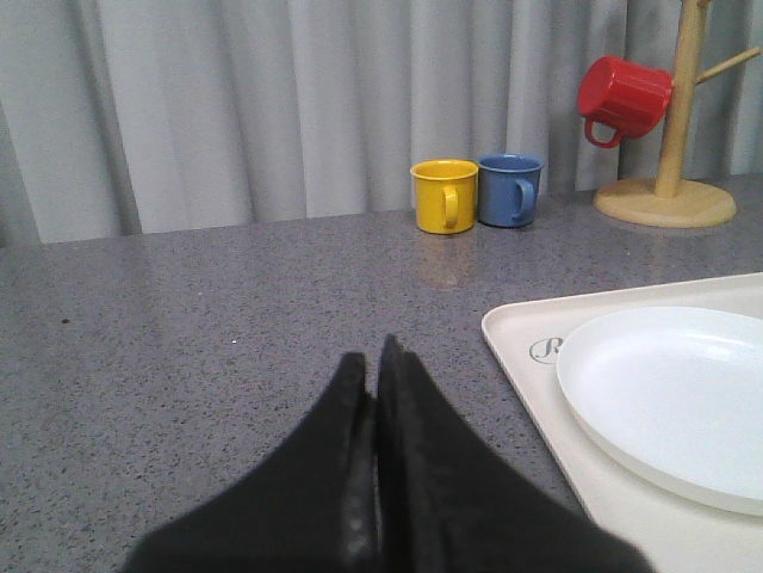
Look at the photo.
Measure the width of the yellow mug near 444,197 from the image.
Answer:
2.6 inches
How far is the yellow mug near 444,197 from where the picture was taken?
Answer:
25.0 inches
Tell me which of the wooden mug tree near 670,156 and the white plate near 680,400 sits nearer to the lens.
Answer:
the white plate
